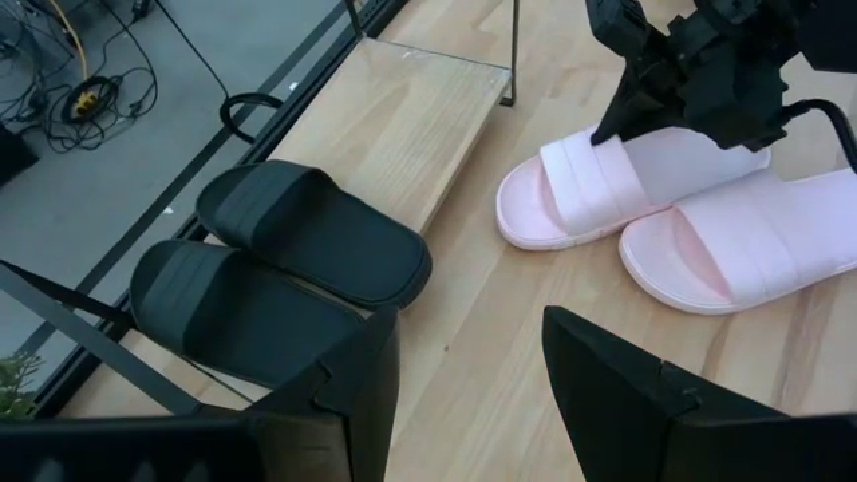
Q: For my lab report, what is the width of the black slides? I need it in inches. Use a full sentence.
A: The breadth of the black slides is about 3.4 inches.
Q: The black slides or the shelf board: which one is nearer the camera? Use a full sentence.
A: From the camera's viewpoint, the closer of the black slides and the shelf board is the black slides.
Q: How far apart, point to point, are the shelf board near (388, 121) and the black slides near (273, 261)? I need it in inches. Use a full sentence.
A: The distance from the shelf board to the black slides is 7.7 inches.
